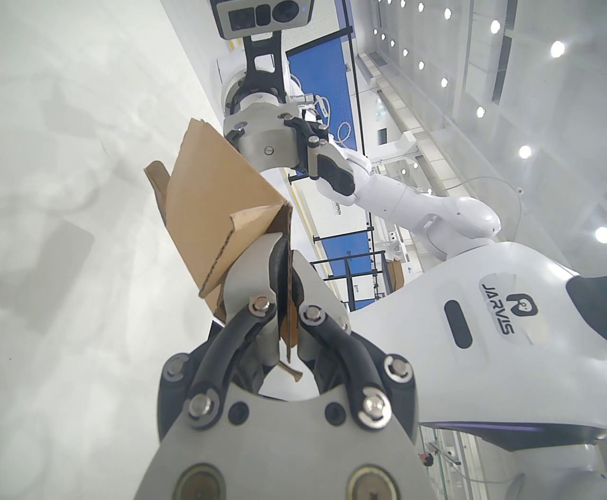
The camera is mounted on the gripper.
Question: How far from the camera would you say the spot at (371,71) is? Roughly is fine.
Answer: 5.75 meters, roughly.

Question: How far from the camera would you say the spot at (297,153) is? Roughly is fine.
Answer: 0.20 meters, roughly.

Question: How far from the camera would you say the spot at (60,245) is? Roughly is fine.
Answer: 0.21 meters, roughly.

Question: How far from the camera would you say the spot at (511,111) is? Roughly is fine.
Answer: 3.14 meters, roughly.

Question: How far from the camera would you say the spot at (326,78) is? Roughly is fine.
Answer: 2.34 meters, roughly.

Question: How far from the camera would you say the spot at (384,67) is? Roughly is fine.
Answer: 5.67 meters, roughly.

